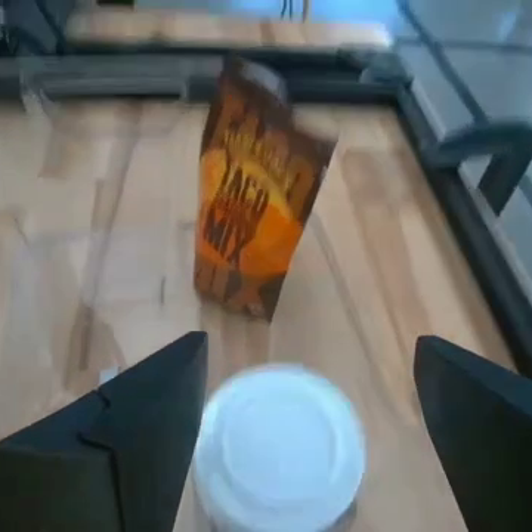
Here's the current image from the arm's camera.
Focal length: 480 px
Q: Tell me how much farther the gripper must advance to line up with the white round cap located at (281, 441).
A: 6 mm
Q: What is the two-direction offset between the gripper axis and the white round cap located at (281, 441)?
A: left: 9 mm and down: 31 mm
